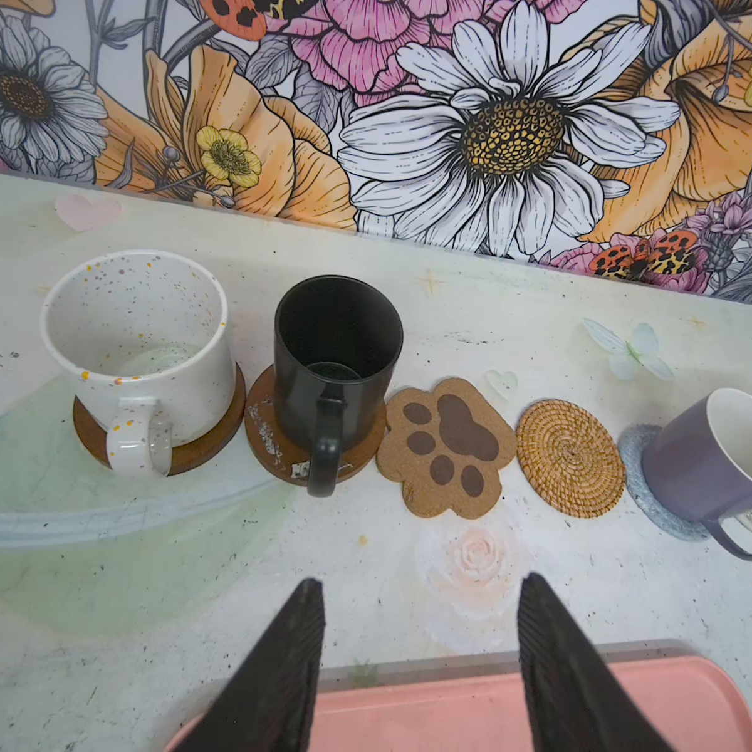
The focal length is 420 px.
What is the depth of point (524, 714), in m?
0.268
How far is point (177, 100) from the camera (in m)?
0.386
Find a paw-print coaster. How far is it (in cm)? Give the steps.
Position in the image: (445, 449)
Opposite edges: (381, 445), (514, 450)
Span in the image = √((514 − 381)² + (450 − 445)²) = 133 px
True span ≈ 11.7 cm
Distance from the camera = focal length × true span ÷ span in the image = 420 × 11.7 ÷ 133 = 36.9 cm
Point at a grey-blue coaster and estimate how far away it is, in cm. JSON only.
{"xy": [635, 481], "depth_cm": 39.1}
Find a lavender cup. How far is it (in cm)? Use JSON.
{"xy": [710, 462], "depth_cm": 32.9}
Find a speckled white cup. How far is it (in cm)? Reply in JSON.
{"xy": [136, 339], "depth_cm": 29.8}
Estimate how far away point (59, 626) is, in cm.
23.5
